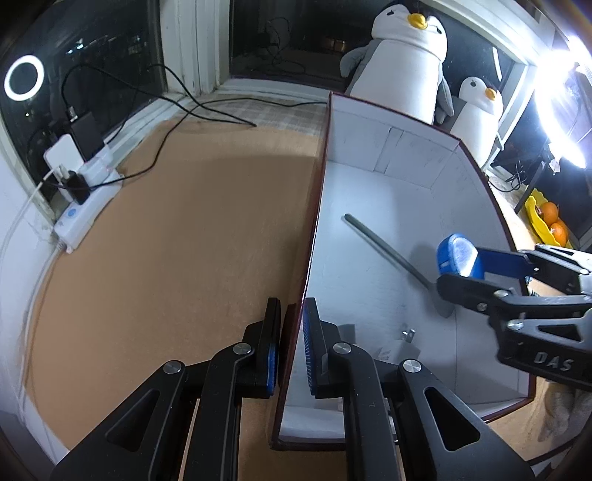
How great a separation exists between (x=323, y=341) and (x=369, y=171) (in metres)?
0.282

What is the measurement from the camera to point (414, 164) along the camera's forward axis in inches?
10.87

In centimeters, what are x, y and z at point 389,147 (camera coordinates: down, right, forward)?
(-13.3, 13.0, 26.6)

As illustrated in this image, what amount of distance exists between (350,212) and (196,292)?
0.186 meters

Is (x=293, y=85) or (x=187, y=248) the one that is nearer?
(x=187, y=248)

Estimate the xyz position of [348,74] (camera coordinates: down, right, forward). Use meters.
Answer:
(-0.302, 0.099, 0.309)

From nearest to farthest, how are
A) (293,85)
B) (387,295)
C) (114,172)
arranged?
(387,295), (114,172), (293,85)

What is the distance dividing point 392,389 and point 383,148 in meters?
0.290

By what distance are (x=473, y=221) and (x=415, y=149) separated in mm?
125

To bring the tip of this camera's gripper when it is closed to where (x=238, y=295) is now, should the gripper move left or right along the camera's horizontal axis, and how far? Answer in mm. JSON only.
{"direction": "left", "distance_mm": 47}

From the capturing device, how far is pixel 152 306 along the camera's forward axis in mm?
176

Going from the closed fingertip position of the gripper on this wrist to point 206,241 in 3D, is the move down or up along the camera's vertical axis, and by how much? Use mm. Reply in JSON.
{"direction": "up", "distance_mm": 40}

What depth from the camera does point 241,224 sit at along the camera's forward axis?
232 mm

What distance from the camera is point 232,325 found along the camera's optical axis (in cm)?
17.8

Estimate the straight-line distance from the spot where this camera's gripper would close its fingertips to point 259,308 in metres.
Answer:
0.067

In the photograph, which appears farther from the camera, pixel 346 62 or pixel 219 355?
pixel 346 62

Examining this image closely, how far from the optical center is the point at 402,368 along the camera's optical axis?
6.5 centimetres

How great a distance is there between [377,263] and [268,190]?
0.148 metres

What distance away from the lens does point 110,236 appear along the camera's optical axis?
0.677 ft

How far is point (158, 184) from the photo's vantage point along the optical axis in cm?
25.5

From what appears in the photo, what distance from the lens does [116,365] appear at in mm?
139

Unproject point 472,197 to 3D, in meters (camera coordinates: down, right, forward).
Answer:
(-0.056, 0.209, 0.198)

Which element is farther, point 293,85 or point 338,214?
point 293,85

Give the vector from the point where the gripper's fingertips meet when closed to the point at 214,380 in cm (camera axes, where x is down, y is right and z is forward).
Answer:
(0.8, -2.5, -6.9)

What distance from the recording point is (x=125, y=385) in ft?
0.431

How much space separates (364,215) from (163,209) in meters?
0.236

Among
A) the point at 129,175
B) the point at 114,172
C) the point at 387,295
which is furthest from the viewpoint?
the point at 129,175
